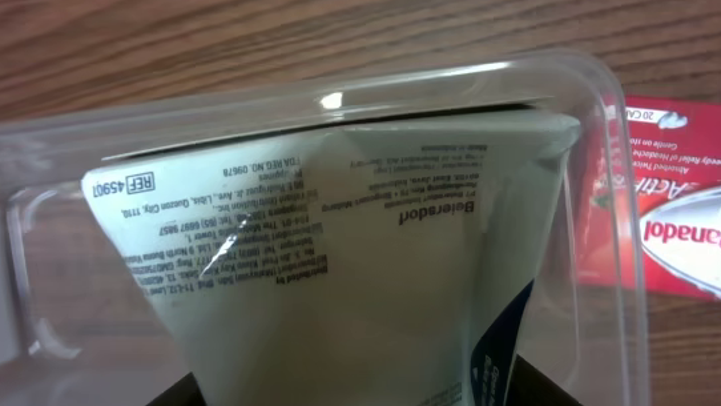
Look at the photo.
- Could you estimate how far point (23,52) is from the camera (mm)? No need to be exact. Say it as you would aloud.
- Two hundred seventy-one millimetres
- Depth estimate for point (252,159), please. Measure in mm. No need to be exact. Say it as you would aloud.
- Seventy-four millimetres
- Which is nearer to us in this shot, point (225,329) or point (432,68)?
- Point (225,329)
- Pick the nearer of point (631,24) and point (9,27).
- Point (631,24)
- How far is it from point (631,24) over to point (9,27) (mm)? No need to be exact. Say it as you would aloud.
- Three hundred sixty-five millimetres
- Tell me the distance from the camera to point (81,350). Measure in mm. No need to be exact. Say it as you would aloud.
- Two hundred seventy-three millimetres
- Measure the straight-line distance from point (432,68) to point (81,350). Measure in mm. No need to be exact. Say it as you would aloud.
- Two hundred seventy-eight millimetres
